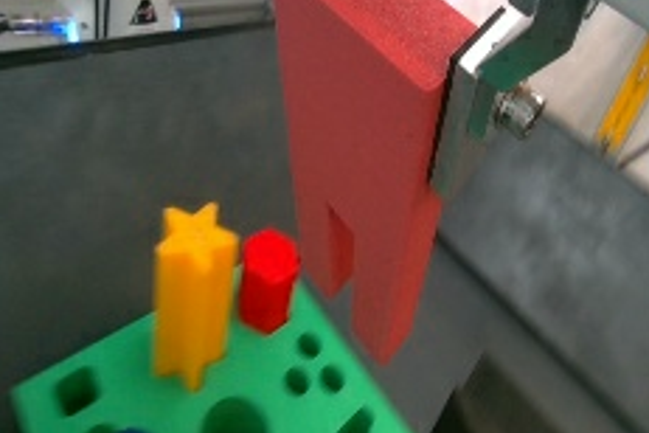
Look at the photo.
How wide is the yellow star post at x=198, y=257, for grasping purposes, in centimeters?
approximately 5.4 cm

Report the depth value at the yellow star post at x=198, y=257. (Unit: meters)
approximately 0.291 m

